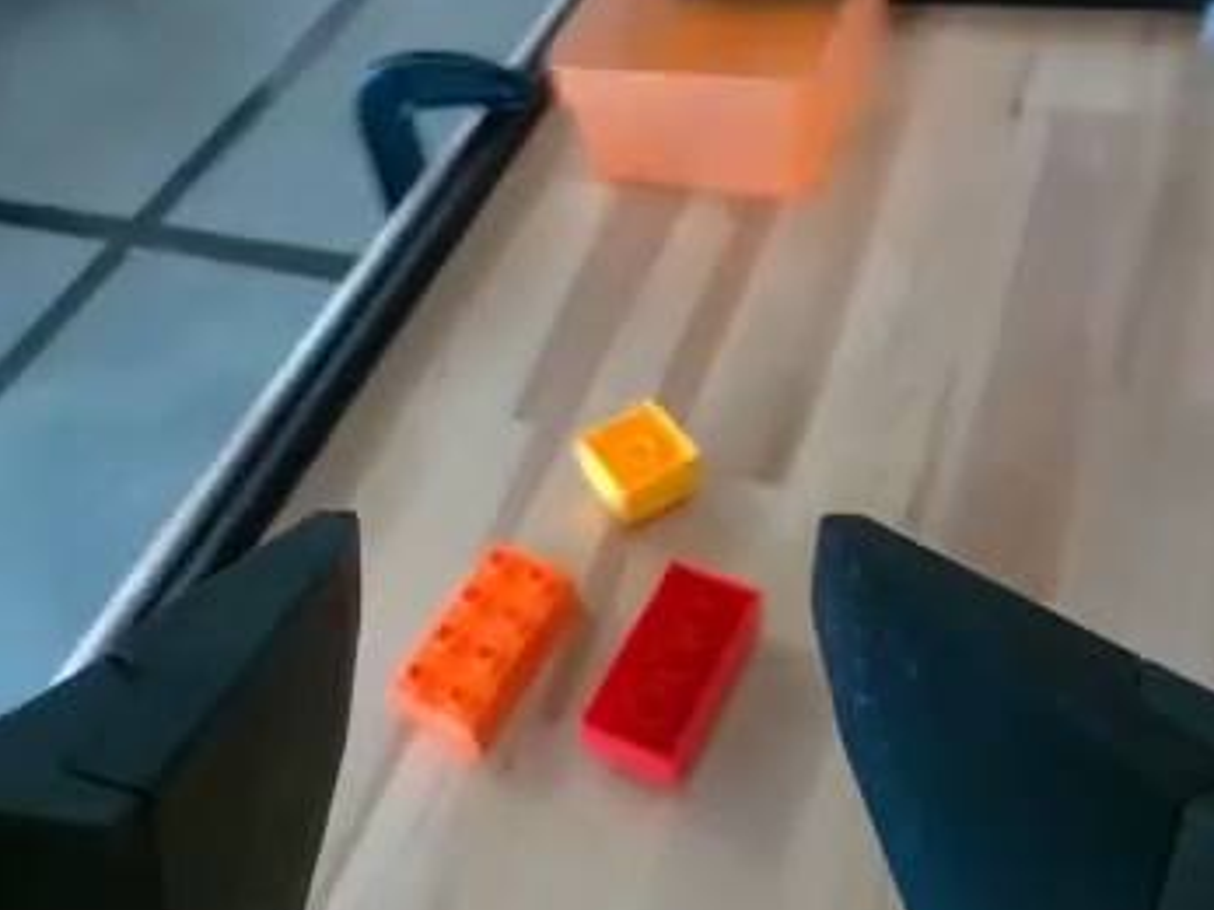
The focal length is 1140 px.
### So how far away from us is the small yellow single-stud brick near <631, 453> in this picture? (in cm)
40.5 cm.

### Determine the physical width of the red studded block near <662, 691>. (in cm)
3.3 cm.

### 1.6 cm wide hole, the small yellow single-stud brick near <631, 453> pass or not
No.

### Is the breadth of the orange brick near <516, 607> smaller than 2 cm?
No.

